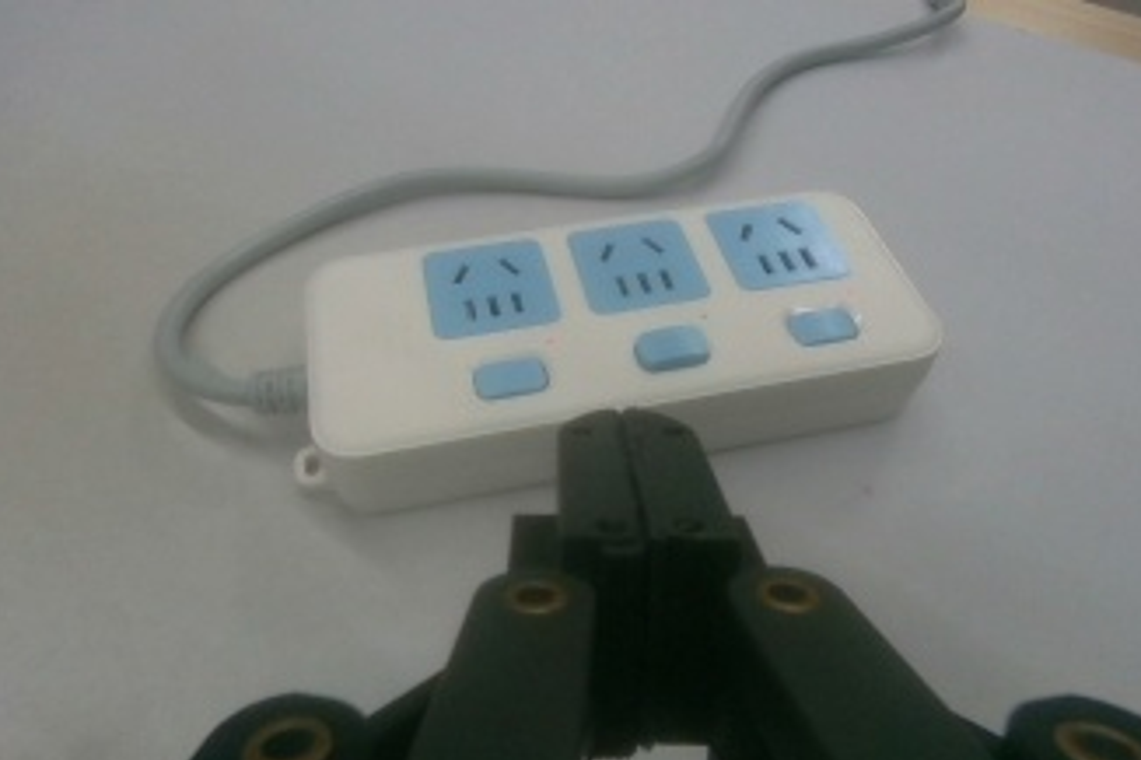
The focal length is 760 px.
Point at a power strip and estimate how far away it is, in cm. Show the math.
Pixel: (736, 316)
Opposite edges: (313, 393), (914, 293)
Size in the image = sqrt((914 - 313)**2 + (393 - 293)**2) = 609 px
Physical size ~ 16.2 cm
Depth = focal length * physical size / size in the image = 760 * 16.2 / 609 = 20.2 cm
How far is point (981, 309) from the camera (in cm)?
24.6
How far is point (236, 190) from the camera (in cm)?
27.9
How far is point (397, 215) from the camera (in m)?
0.27
